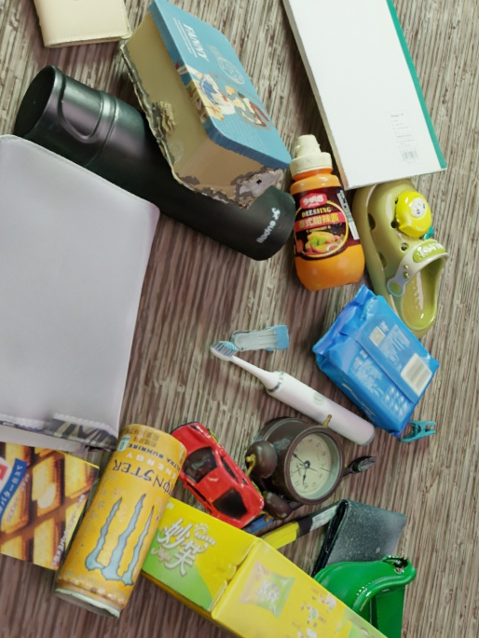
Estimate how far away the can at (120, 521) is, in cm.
68.6
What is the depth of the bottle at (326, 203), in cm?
82.8
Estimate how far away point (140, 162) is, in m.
0.68
